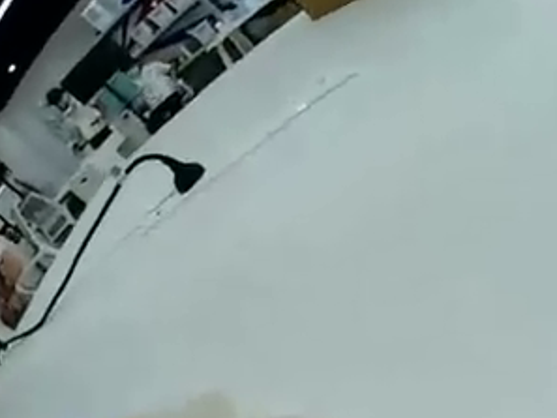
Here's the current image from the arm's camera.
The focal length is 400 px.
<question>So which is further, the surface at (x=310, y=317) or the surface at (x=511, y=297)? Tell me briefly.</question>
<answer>Probably the surface at (x=310, y=317).</answer>
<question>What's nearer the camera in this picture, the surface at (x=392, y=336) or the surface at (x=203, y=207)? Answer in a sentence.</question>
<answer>That's the surface at (x=392, y=336).</answer>
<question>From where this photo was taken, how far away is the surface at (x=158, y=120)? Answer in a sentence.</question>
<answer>I'd say 4503 mm.</answer>
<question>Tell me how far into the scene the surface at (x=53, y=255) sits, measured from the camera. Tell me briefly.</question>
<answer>Looks like 2183 mm.</answer>
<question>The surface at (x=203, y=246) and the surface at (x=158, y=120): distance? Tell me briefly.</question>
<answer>About 4543 mm, straight-line.</answer>
